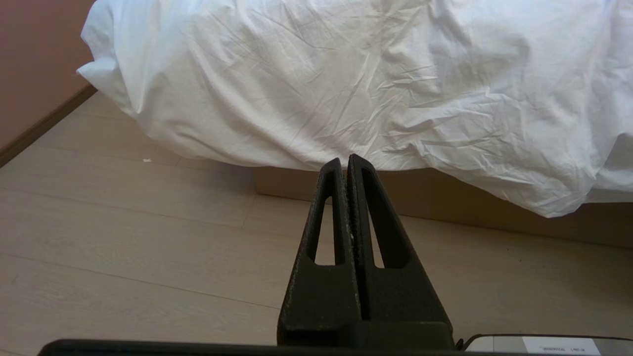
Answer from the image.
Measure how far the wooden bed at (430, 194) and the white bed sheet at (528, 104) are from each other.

My estimate is 41.6cm.

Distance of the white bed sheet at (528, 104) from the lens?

About 44.7cm from the camera.

